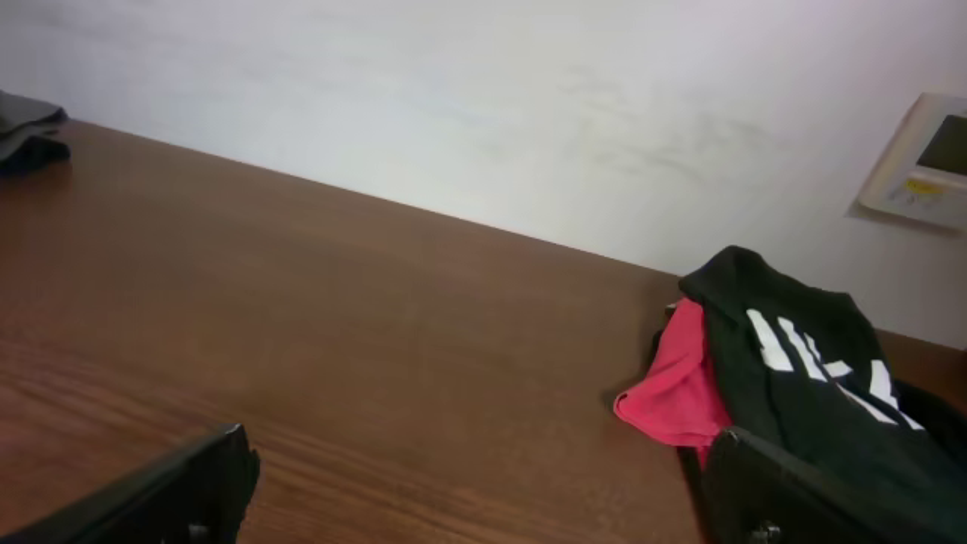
Input: Current distance from fingertips to the red garment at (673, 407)? Use centimetres. Return JSON.
Output: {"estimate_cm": 31.8}
Input: Is the cloth at (807, 392) located on the left relative to the gripper in this image? Return JSON.
Output: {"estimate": false}
Input: What is the projected distance from the fingertips to the cloth at (807, 392) along the approach direction? Use centimetres. Return JSON.
Output: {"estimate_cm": 22.2}
